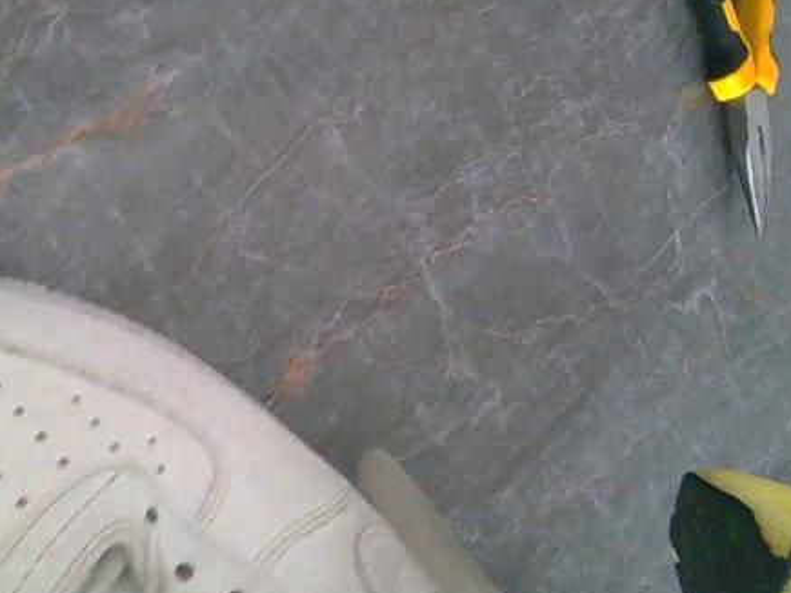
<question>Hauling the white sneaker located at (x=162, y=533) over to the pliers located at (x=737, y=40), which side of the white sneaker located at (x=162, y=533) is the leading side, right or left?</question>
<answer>right</answer>
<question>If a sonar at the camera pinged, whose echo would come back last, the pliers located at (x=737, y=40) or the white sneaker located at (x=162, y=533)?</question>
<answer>the pliers</answer>
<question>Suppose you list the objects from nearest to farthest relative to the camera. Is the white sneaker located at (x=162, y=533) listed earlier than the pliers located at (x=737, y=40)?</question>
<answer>yes</answer>
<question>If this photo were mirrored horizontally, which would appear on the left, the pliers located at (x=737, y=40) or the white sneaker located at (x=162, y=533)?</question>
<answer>the pliers</answer>
